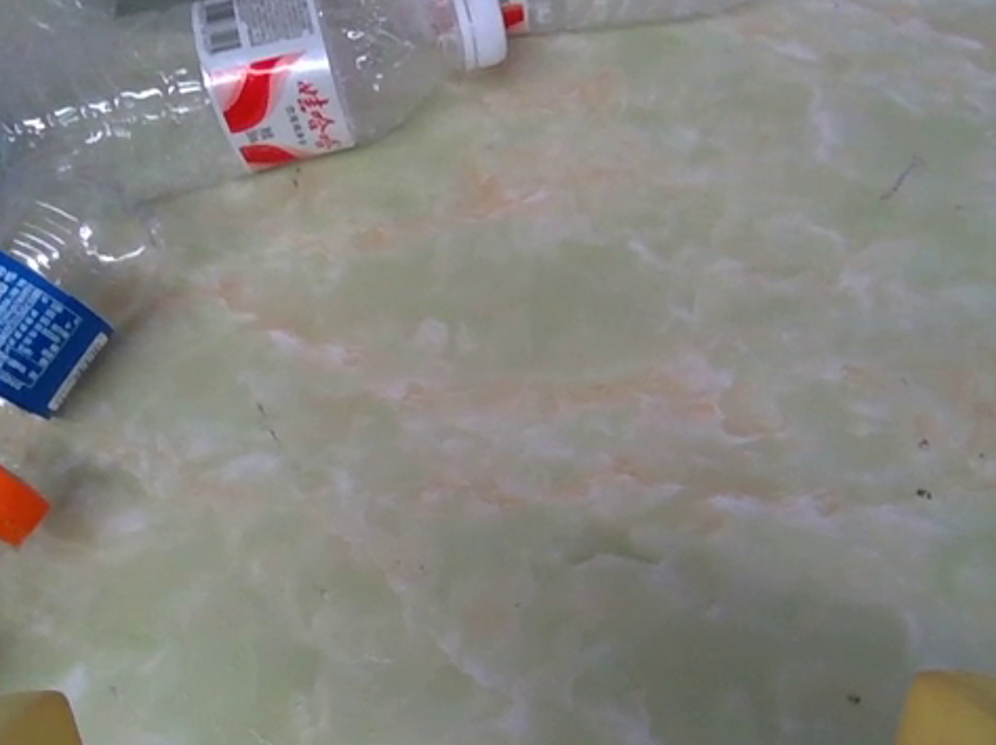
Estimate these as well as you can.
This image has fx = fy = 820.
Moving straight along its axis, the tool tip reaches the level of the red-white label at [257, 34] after 27.8 centimeters.
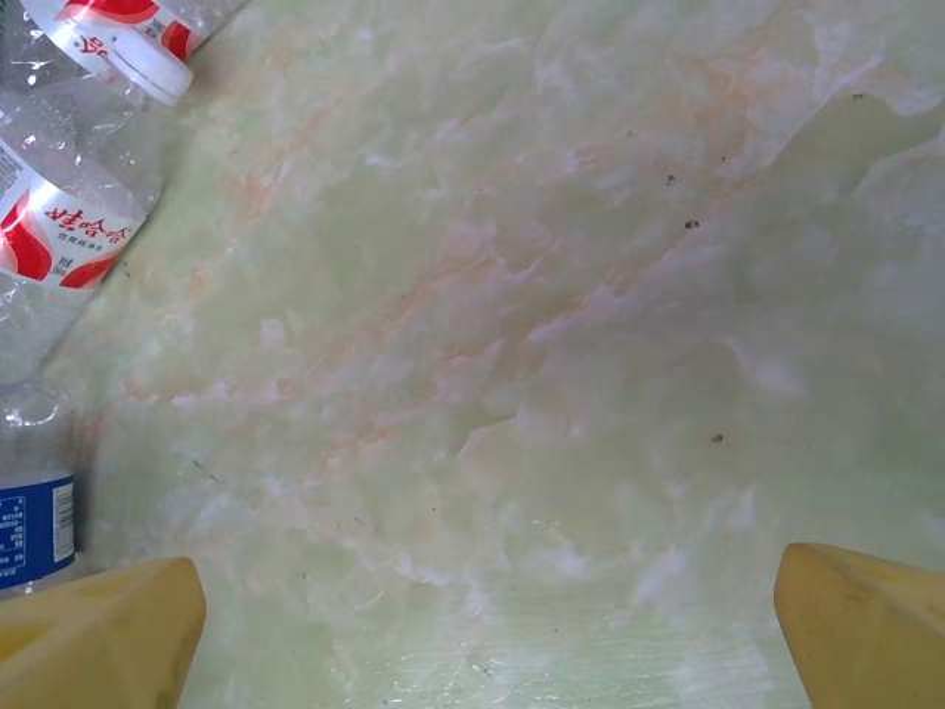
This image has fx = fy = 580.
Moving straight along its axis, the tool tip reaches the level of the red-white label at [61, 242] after 19.0 centimeters.
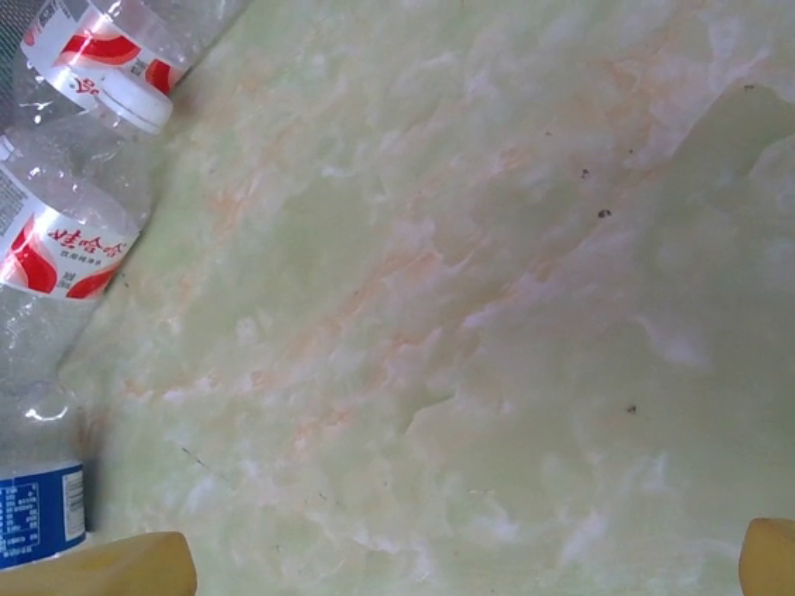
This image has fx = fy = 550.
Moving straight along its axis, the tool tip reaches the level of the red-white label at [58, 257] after 20.5 centimeters.
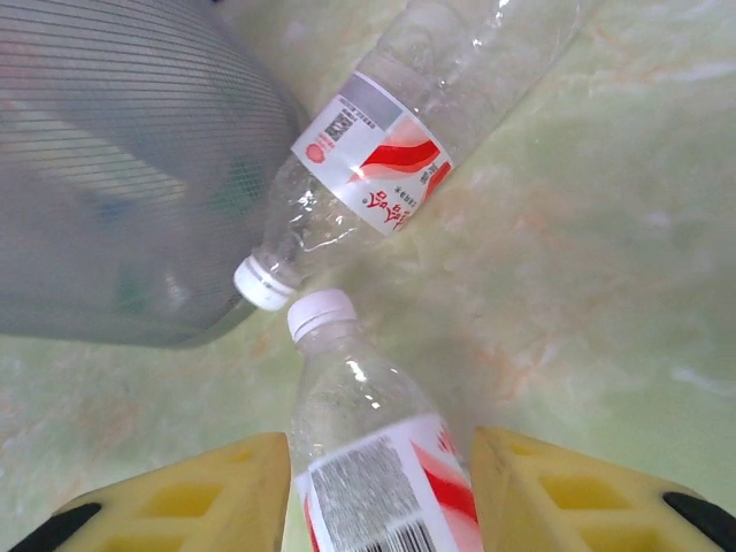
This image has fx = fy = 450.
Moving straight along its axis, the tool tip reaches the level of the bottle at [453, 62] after 15.4 centimeters.
